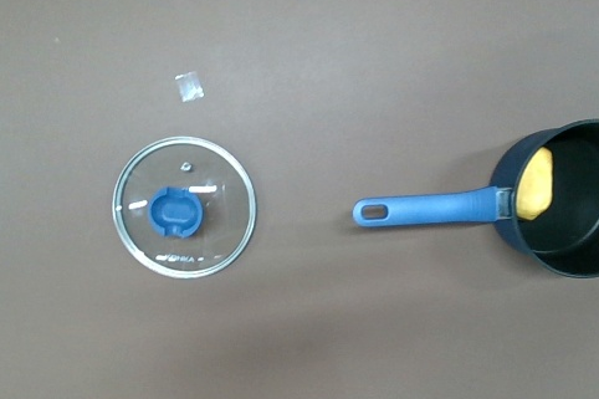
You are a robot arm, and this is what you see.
(1) If my eyes are on the lid and I'm where the camera is, should I glance right or left to spot the yellow potato?
Solution: right
(2) Picture this frame reflected across its vertical center line. On which side of the yellow potato, right or left, does the lid land?
Solution: right
